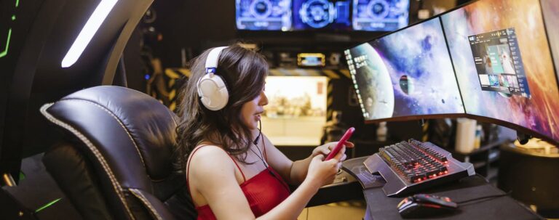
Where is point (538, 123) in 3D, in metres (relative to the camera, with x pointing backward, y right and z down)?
(-1.10, 0.78, 0.04)

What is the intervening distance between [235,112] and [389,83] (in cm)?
96

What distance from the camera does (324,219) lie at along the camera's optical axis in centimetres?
266

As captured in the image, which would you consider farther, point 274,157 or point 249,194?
point 274,157

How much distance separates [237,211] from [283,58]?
8.98ft

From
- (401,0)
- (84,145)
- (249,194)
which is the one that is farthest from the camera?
(401,0)

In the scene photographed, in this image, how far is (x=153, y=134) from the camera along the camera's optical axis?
117 centimetres

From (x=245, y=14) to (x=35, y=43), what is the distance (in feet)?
8.75

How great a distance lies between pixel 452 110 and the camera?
1551 millimetres

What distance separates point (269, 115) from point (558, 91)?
306cm

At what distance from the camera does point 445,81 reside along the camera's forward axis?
5.07 feet

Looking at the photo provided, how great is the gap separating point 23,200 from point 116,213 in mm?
694

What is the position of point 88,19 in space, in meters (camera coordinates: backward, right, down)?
(-1.56, -0.83, -0.39)

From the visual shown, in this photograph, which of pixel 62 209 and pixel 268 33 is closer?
pixel 62 209

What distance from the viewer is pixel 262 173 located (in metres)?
1.29

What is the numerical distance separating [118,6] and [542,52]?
1.63 metres

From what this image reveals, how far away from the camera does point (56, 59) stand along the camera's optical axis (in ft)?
5.19

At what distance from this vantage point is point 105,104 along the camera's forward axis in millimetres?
1100

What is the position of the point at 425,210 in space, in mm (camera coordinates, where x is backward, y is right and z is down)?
(-976, 393, 271)

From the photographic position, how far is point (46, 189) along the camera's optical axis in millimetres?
1555

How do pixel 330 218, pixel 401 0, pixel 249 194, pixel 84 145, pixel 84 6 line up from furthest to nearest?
1. pixel 401 0
2. pixel 330 218
3. pixel 84 6
4. pixel 249 194
5. pixel 84 145

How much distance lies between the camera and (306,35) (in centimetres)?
379

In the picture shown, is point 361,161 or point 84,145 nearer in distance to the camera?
point 84,145
